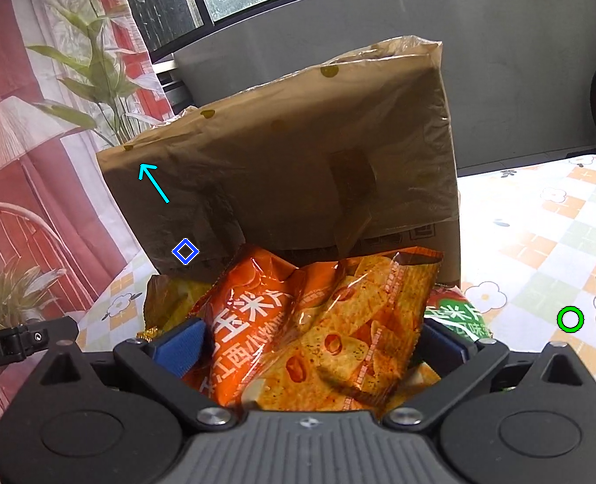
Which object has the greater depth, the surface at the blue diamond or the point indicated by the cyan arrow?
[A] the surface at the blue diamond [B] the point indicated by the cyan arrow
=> [A]
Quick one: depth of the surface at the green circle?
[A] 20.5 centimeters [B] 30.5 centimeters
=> [A]
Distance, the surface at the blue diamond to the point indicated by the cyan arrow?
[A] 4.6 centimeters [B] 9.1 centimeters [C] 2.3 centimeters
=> [B]
